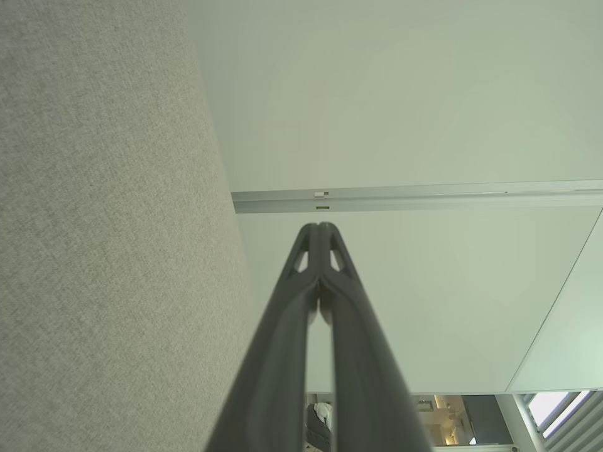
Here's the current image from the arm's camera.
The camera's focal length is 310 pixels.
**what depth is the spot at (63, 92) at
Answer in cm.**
about 16.7cm

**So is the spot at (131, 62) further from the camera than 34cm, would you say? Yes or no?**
no

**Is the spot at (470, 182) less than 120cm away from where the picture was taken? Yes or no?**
yes

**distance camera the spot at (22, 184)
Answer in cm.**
about 14.7cm

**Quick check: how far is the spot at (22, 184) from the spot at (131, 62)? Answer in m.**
about 0.127m

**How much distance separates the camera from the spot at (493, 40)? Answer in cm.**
about 53.4cm

